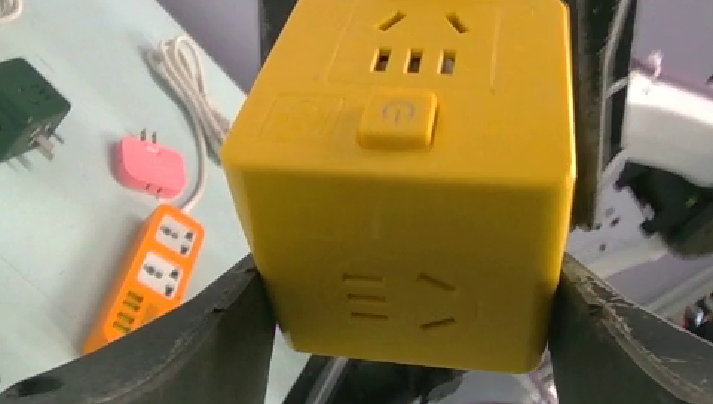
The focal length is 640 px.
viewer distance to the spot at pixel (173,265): 562 mm
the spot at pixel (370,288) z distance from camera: 124 mm
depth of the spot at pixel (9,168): 547 mm
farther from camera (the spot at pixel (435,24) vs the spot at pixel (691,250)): The spot at pixel (691,250)
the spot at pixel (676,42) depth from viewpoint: 729 mm
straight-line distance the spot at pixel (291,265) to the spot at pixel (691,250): 463 mm
